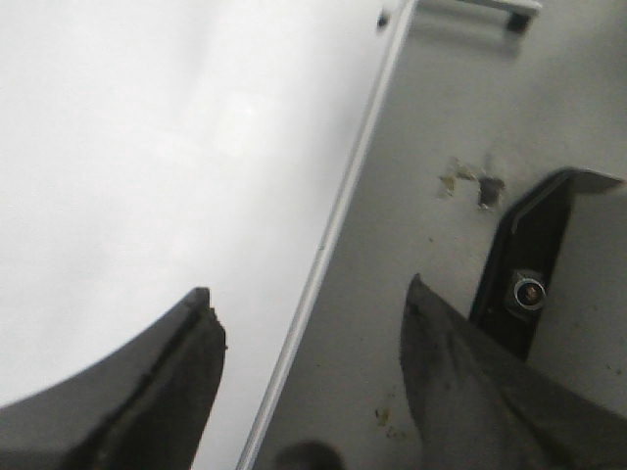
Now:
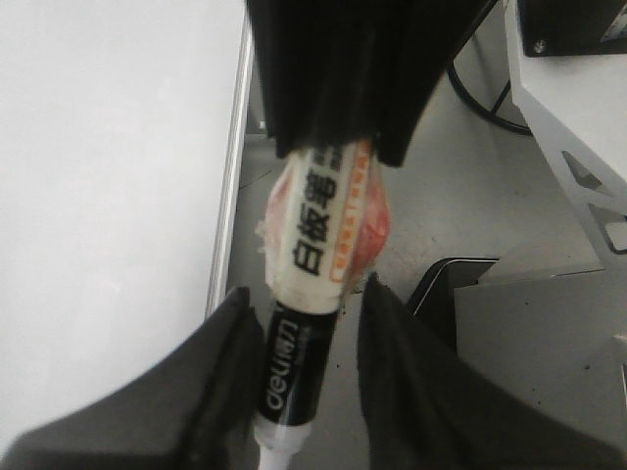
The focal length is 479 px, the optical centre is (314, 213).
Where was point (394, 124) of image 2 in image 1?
moved
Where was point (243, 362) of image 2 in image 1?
on the gripper
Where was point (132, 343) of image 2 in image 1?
[310, 109]
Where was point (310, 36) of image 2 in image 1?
moved
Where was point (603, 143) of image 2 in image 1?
out of view
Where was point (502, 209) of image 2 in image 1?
out of view
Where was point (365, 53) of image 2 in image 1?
moved
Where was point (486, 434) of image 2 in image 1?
on the gripper
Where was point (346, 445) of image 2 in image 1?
hidden
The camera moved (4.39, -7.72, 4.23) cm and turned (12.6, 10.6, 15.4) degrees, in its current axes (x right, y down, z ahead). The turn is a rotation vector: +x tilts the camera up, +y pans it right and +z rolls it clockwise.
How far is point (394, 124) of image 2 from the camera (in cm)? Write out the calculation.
In image 1: it moved, so can't triangulate
Estimated depth ≈ 9.3 cm
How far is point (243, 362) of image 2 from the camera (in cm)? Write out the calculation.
In image 1: it moves with the camera, so can't triangulate
Estimated depth ≈ 9.9 cm
